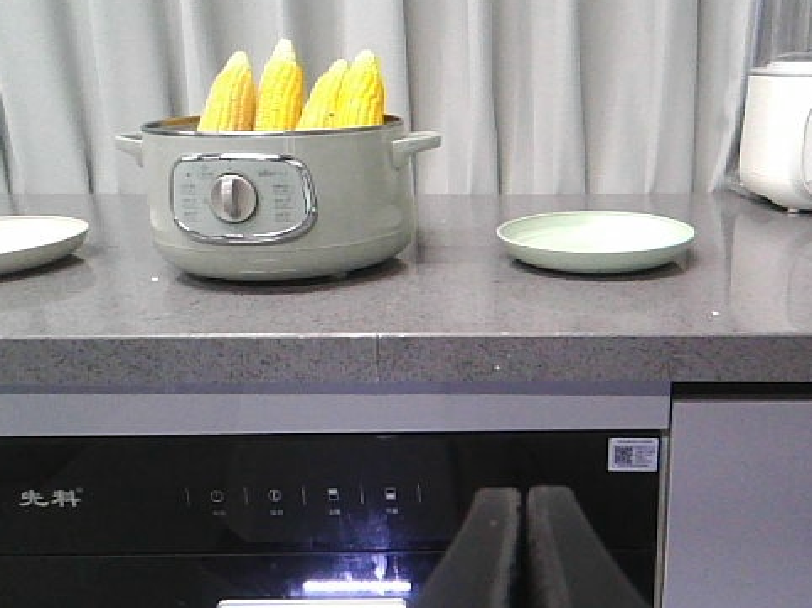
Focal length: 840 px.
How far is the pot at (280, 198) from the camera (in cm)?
74.5
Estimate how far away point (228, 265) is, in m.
0.728
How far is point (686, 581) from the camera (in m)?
0.719
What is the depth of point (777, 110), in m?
1.040
